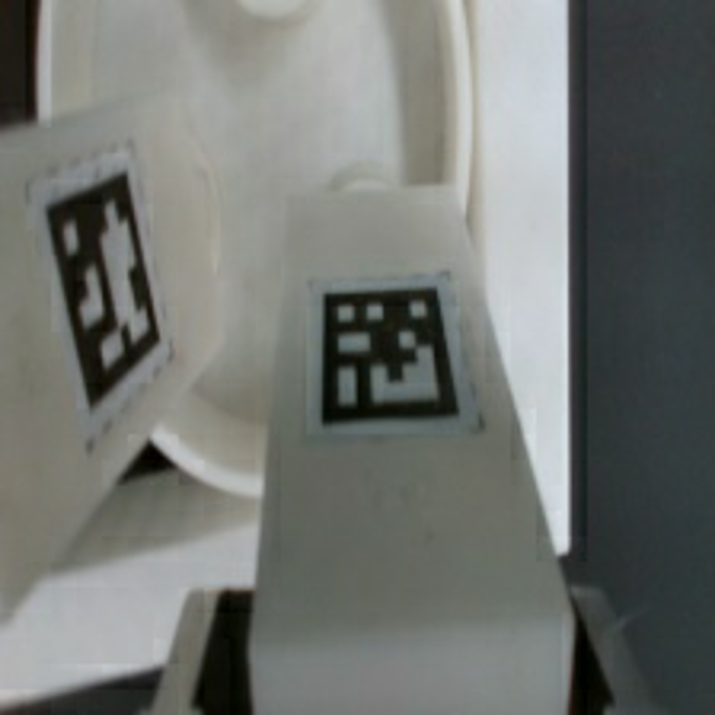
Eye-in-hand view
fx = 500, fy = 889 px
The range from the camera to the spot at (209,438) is 136 millimeters.
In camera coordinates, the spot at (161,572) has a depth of 136 millimeters.
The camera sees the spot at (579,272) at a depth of 153 millimeters.
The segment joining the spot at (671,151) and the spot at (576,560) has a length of 78 millimeters.
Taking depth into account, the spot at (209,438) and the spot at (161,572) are 24 millimeters apart.
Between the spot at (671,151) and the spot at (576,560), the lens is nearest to the spot at (671,151).
